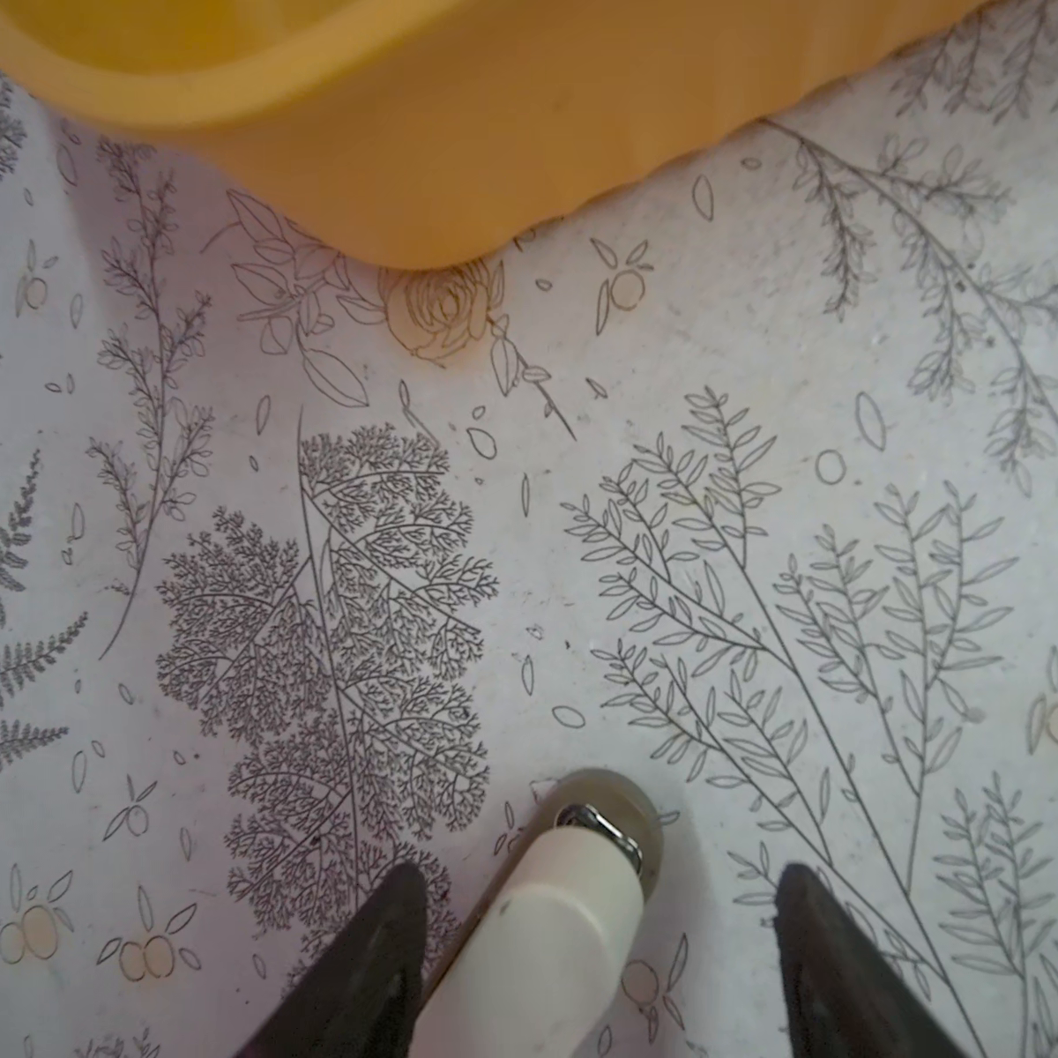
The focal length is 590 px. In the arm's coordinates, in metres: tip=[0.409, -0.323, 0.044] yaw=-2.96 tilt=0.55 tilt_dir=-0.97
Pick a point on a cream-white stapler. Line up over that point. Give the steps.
Cream-white stapler: pixel (562, 924)
Spot straight below the gripper: (600, 896)
Offset right in the image ≈ -0.004 m
Offset up in the image ≈ -0.001 m
Image right, in the arm's axes = (cos(yaw), sin(yaw)) = (cos(-2.96), sin(-2.96)) = (-0.984, -0.181)
Image up, in the arm's axes = (-sin(yaw), cos(yaw)) = (0.181, -0.984)
Move = offset right × image right + offset up × image up = -0.004 × (-0.984, -0.181) + (-0.001) × (0.181, -0.984) = (0.004, 0.002) m
Goal = tip + move = (0.409, -0.323) + (0.004, 0.002) = (0.413, -0.321) m
Distance to move = √(0.004² + 0.002²) = 0.004 m
Already lined up (within 0.02 m)? 0.004 < 0.02, so yes
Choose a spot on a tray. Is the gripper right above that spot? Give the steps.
Tray: pixel (425, 137)
Spot straight below the gripper: (600, 896)
Offset right in the image ≈ -0.020 m
Offset up in the image ≈ 0.105 m
Image right, in the arm's axes = (cos(yaw), sin(yaw)) = (cos(-2.96), sin(-2.96)) = (-0.984, -0.181)
Image up, in the arm's axes = (-sin(yaw), cos(yaw)) = (0.181, -0.984)
Move = offset right × image right + offset up × image up = -0.020 × (-0.984, -0.181) + 0.105 × (0.181, -0.984) = (0.039, -0.100) m
Goal = tip + move = (0.409, -0.323) + (0.039, -0.100) = (0.448, -0.423) m
Distance to move = √(0.039² + (-0.100)²) = 0.107 m
Lined up (within 0.02 m)? 0.107 ≥ 0.02, so no
